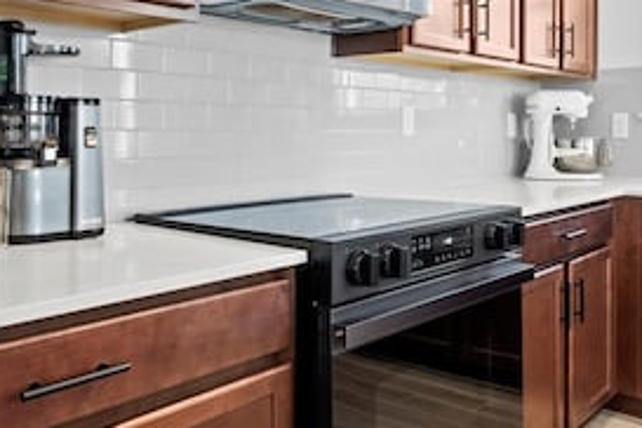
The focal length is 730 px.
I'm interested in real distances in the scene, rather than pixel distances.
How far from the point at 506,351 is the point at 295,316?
0.76m

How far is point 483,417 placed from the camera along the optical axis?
1908 mm

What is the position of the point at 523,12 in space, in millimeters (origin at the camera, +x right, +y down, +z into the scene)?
(818, -813, 2850)

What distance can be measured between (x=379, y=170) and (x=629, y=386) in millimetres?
1313

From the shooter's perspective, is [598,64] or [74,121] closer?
[74,121]

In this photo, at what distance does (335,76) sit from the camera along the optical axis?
245 centimetres

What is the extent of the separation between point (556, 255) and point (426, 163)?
0.71 metres

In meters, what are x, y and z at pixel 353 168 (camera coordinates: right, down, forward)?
(0.12, -0.17, 2.56)

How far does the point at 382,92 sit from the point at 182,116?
3.00 feet

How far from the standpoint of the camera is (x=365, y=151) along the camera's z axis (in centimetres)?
261

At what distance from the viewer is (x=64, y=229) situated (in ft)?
5.21

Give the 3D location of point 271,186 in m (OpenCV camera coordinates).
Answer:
(-0.15, -0.09, 2.27)

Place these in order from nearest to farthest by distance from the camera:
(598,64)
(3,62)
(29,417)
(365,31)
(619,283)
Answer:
1. (29,417)
2. (3,62)
3. (365,31)
4. (619,283)
5. (598,64)

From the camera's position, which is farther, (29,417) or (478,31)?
(478,31)

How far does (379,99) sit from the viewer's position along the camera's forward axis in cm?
266

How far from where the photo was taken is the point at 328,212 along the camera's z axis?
6.41 feet

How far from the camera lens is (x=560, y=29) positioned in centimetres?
310

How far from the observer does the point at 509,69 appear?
292 centimetres

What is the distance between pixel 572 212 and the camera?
98.2 inches

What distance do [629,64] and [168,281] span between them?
292 centimetres

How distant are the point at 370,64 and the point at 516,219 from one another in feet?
2.90

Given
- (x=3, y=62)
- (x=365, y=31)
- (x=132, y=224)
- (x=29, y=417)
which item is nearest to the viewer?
(x=29, y=417)

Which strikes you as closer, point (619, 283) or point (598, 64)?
point (619, 283)
